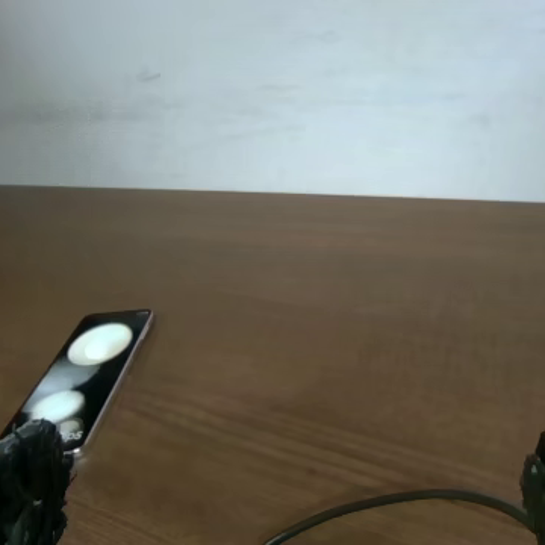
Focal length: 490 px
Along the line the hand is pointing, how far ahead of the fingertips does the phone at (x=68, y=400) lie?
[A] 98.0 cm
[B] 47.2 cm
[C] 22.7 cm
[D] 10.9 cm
C

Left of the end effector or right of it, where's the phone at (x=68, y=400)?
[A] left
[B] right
A

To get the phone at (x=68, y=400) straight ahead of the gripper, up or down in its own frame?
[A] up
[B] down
B

